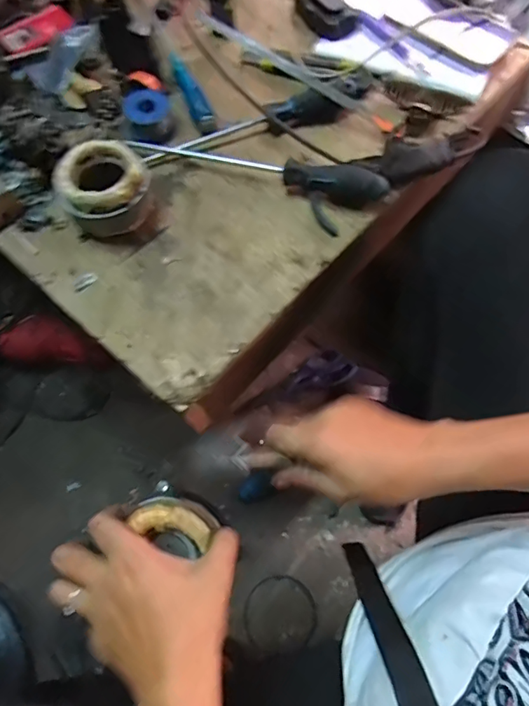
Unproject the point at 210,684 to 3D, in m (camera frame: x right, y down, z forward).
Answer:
(-0.032, 0.197, 0.295)

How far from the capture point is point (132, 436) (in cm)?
79.1

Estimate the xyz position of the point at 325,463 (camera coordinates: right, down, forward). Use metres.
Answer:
(0.044, 0.080, 0.357)

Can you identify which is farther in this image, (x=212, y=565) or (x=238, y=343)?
(x=238, y=343)

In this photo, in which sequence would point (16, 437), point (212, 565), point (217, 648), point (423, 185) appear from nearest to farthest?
point (217, 648)
point (212, 565)
point (423, 185)
point (16, 437)

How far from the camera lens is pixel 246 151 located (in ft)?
1.940

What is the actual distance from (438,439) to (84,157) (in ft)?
1.410

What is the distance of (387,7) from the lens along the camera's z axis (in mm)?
693

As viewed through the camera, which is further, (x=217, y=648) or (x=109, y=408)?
(x=109, y=408)

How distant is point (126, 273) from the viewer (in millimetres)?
521

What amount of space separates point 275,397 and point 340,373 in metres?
0.114

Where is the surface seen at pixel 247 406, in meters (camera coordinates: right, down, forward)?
(-0.027, 0.086, 0.806)

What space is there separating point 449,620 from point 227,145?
527 mm

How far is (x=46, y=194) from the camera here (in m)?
0.553

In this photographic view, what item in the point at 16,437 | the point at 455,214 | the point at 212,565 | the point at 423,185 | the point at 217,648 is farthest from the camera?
the point at 16,437

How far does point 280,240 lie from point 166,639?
384mm

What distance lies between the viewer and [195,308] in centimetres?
50.4

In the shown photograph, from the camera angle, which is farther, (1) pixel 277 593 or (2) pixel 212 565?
(1) pixel 277 593

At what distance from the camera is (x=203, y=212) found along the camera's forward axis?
548 mm

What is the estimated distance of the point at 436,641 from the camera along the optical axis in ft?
1.029

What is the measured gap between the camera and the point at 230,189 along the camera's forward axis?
21.97 inches

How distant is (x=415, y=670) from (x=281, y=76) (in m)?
0.606

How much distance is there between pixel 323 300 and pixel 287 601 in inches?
17.80
